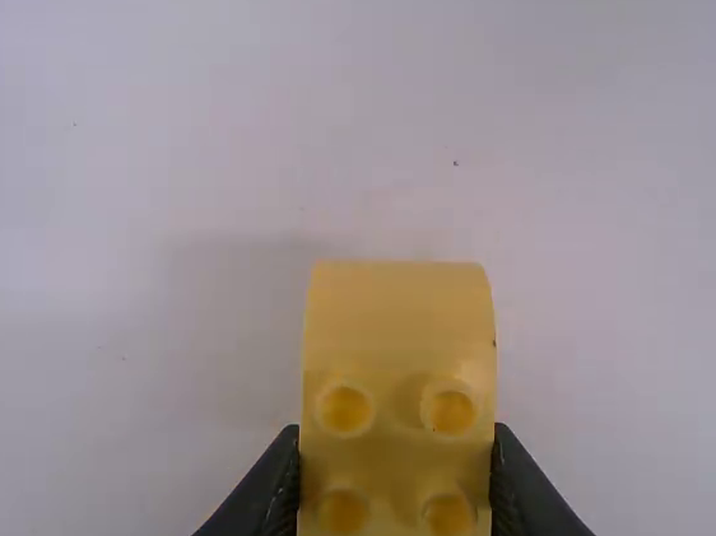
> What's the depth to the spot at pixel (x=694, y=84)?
12.6 centimeters
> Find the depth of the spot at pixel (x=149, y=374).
13.1 centimeters
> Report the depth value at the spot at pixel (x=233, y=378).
12.9 centimeters
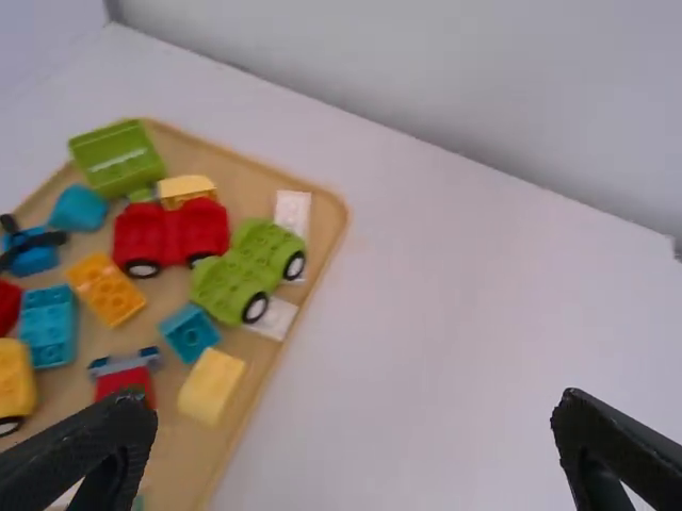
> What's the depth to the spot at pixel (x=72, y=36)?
48.0 centimeters
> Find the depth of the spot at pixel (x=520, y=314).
38.2 centimeters
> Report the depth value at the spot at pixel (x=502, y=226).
43.1 centimeters
